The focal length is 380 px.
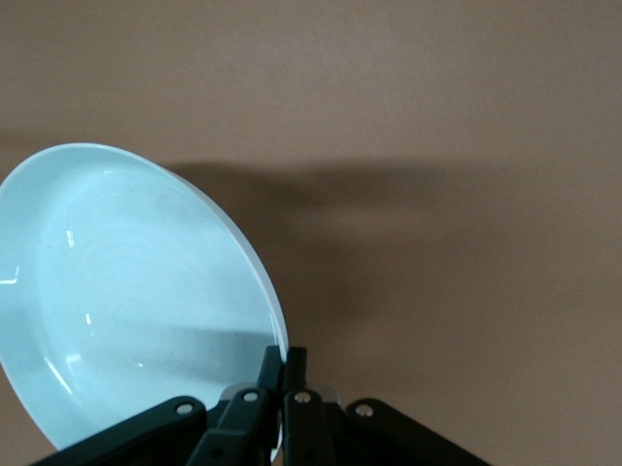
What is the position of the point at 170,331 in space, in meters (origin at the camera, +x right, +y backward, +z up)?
(-0.072, -0.190, -0.049)

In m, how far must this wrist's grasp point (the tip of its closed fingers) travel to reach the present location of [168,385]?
0.075

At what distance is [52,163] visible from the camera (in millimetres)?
162

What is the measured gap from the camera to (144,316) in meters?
0.191

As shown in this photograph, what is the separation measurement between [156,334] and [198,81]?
164mm

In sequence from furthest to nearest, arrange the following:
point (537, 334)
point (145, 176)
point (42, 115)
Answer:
point (537, 334)
point (42, 115)
point (145, 176)

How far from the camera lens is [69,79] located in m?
0.254

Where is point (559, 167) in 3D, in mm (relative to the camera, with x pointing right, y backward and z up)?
(167, -253, 46)

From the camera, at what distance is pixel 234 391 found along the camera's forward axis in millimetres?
124

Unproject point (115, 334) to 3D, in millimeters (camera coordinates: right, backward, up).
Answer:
(-105, -198, -53)

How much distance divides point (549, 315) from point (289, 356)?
23.4 cm

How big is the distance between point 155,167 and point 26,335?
0.129 metres

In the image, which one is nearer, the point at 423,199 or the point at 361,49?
the point at 361,49

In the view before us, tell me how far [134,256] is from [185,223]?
0.118 feet

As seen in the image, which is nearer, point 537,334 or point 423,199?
point 423,199

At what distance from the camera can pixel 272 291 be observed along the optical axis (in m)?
0.153

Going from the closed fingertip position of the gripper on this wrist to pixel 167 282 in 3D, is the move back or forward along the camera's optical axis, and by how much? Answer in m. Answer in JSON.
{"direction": "forward", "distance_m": 0.019}

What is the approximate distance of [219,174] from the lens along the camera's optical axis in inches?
10.49

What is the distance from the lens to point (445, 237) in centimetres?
27.0

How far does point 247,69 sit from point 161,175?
0.120 metres

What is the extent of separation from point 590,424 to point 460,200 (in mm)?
226

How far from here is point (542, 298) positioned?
280mm

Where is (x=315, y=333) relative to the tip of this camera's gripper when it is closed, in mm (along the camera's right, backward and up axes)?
(12, -133, -18)

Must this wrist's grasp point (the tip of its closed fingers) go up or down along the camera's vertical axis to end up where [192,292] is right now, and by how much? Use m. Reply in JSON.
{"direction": "up", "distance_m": 0.032}

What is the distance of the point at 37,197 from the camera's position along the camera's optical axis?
0.574ft

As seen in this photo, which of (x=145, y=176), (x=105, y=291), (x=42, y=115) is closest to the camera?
(x=145, y=176)
